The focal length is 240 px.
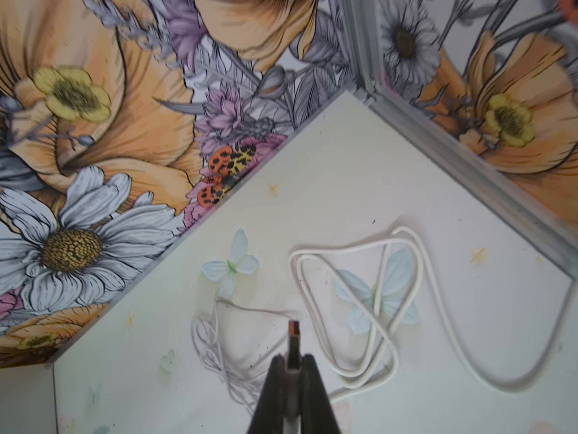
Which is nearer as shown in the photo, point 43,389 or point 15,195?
point 15,195

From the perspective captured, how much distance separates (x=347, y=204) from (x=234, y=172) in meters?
0.233

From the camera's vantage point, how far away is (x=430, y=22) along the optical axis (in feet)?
0.945

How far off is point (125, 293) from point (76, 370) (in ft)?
0.568

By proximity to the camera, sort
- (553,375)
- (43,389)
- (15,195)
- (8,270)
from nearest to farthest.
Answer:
(553,375) → (15,195) → (8,270) → (43,389)

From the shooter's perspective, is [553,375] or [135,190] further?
[135,190]

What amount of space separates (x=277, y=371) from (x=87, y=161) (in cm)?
38.1

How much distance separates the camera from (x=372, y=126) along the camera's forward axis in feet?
1.280

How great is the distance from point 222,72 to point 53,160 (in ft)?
0.778

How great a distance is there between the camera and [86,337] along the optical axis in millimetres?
517

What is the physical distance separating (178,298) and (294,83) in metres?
0.408

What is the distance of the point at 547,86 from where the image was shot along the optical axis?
22.0 cm

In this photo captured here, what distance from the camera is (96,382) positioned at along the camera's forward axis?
46.6 centimetres

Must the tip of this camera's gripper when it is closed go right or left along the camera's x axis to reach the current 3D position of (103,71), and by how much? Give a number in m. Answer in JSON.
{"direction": "left", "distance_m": 0.206}

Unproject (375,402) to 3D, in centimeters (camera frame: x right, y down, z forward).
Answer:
(10.2, 20.4, 27.6)

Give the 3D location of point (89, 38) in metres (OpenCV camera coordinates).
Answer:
(-0.201, -0.167, 0.255)

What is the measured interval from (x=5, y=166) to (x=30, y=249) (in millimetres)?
145

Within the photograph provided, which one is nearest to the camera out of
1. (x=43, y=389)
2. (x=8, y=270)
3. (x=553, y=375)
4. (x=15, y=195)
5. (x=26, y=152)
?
(x=553, y=375)

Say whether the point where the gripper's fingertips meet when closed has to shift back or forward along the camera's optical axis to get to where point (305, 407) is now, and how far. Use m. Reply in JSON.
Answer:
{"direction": "back", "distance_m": 0.027}

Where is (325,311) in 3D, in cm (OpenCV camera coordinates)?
(5.1, 12.2, 33.1)

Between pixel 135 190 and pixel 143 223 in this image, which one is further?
pixel 143 223

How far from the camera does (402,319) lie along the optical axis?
0.290 metres

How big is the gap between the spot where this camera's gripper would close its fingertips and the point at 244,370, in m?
0.312

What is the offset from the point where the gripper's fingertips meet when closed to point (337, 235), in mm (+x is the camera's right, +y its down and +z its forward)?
(70, -28, 266)

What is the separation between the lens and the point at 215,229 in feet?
1.514

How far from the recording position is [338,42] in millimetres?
400

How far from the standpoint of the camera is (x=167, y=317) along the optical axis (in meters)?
0.444
